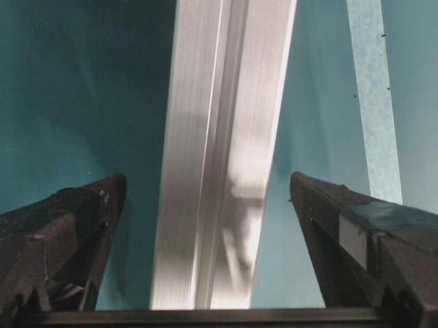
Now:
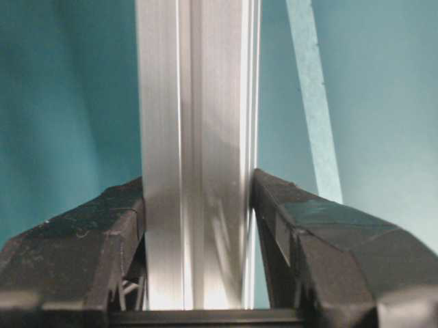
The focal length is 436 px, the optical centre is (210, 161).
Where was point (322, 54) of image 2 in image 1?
[390, 48]
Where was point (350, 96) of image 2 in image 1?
[424, 105]
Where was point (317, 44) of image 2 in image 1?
[383, 35]
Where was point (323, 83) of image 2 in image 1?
[388, 89]
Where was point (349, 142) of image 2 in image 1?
[419, 167]
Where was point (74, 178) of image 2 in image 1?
hidden
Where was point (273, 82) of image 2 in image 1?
[321, 85]
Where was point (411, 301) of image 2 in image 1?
out of view
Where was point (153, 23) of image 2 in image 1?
out of view
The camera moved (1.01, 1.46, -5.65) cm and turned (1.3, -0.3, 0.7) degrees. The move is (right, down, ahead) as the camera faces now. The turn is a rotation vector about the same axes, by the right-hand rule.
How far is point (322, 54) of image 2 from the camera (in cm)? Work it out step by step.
Match in image 1: (390, 48)
Lens distortion: small
Corrected for the turn = (390, 48) rotated by (-1.3, 0.3, -0.7) degrees = (390, 56)
Shift in x = 390 - 322 = 68 px
Pixels from centre = 390 - 210 = 180 px
Depth = (focal length * move right - pixels from centre * move ahead) / shift = (436 * 1.01 - 180 * (-5.65)) / 68 = (440.36 - (-1017)) / 68 = 1457.36 / 68 = 21.4 cm
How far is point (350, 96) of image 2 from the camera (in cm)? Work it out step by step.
Match in image 1: (424, 105)
Lens distortion: small
Corrected for the turn = (424, 105) rotated by (-1.3, 0.3, -0.7) degrees = (426, 112)
Shift in x = 426 - 350 = 76 px
Pixels from centre = 426 - 210 = 216 px
Depth = (focal length * move right - pixels from centre * move ahead) / shift = (436 * 1.01 - 216 * (-5.65)) / 76 = (440.36 - (-1220.4)) / 76 = 1660.76 / 76 = 21.9 cm
